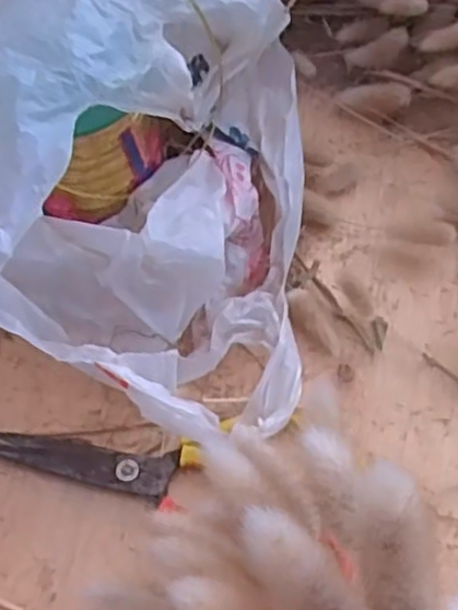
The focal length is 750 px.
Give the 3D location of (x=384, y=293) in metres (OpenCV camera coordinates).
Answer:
(0.092, -0.007, 0.447)

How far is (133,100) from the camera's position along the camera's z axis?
0.388 metres

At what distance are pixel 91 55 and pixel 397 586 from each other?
28.8cm

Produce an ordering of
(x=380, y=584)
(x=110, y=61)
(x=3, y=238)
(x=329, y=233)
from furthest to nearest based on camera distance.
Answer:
(x=329, y=233) > (x=110, y=61) > (x=3, y=238) > (x=380, y=584)

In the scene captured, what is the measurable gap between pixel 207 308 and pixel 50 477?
0.125 metres

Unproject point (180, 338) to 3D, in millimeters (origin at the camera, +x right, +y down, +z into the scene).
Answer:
(-27, 19, 420)

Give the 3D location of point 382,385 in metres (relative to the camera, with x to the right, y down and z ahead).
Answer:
(0.084, 0.044, 0.415)

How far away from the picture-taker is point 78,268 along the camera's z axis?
40.9cm

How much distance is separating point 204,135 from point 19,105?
0.144 m

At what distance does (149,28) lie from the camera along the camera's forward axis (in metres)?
0.404

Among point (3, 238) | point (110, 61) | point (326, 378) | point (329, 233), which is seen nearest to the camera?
point (3, 238)

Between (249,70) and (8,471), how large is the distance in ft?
0.926

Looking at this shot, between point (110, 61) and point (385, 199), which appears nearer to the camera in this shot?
point (110, 61)

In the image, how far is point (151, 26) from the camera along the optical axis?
407 mm

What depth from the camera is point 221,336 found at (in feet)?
1.356

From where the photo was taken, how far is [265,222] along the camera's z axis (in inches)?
17.93

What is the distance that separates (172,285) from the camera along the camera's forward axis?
401mm

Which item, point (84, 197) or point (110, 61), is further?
point (84, 197)

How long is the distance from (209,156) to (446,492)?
0.756 ft

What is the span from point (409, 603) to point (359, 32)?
0.456 meters

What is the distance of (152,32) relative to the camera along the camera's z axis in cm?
40.7

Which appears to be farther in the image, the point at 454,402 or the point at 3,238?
the point at 454,402

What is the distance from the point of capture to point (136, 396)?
358 millimetres
